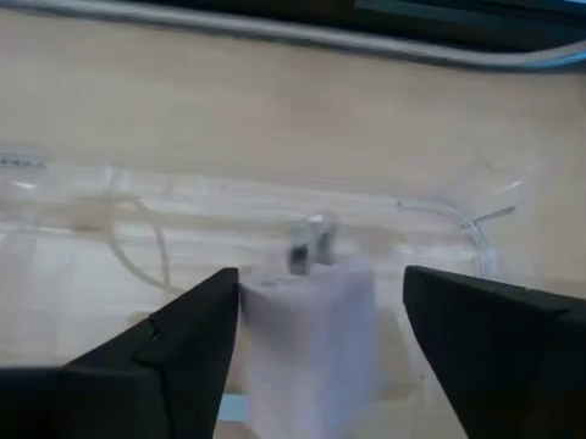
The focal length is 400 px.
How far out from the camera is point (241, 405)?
14.7 centimetres

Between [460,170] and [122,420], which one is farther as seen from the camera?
[460,170]

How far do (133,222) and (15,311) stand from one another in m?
0.054

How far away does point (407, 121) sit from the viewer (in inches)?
7.09

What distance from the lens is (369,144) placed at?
17.6 centimetres

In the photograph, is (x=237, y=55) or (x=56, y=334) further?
(x=237, y=55)

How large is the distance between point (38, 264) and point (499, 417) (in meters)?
0.158

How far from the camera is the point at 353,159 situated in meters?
0.174

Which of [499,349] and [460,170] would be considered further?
[460,170]

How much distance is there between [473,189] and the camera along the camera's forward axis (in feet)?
0.582

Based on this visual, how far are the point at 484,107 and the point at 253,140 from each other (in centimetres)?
10.9

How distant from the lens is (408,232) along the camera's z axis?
0.558ft

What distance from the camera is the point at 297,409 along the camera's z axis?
127 millimetres

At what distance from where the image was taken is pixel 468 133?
182mm

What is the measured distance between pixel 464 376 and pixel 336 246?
9.0 cm

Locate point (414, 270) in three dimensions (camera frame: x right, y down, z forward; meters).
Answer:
(0.031, 0.013, 0.101)

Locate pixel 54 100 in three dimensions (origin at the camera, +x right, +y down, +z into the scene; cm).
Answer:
(-10.0, -5.0, 16.4)

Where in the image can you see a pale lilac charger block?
(309,320)
